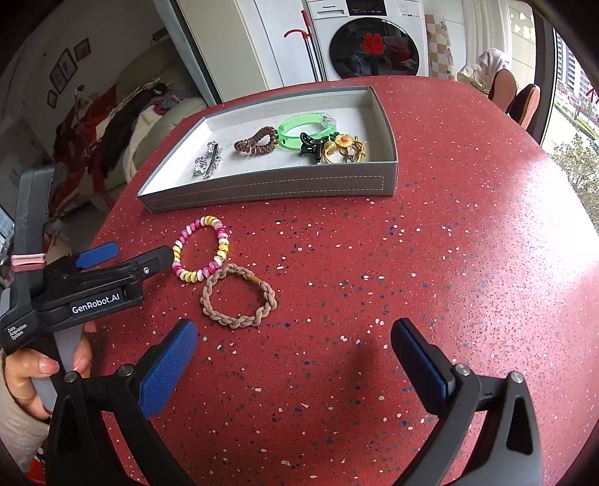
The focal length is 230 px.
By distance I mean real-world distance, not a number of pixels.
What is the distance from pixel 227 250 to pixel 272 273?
0.05 meters

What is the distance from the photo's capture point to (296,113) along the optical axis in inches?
12.37

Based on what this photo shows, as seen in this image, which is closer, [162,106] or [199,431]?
[199,431]

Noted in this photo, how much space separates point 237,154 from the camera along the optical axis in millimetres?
273

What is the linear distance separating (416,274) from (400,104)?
0.981ft

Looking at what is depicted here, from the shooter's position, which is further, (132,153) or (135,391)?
(132,153)

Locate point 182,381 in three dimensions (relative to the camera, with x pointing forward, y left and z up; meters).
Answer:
(0.137, 0.081, -0.093)

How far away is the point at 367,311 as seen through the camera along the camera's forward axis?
0.447 feet

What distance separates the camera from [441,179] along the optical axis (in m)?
0.18

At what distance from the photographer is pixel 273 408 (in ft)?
0.38

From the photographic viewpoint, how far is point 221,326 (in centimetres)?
15.5

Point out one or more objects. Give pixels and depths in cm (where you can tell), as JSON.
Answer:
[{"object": "pink-yellow coil bracelet", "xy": [221, 243]}, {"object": "grey tray", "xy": [270, 192], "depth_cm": 20.3}, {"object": "green bangle", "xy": [299, 131]}, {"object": "brown coil hair tie", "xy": [257, 144]}, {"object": "braided tan hair tie", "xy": [239, 297]}]

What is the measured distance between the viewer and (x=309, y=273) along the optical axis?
16.1cm

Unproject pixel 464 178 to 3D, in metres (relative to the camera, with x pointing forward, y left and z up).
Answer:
(0.172, -0.169, 0.076)

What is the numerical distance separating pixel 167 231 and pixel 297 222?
0.15m

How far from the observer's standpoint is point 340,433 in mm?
100

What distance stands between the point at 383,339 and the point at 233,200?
0.596 feet
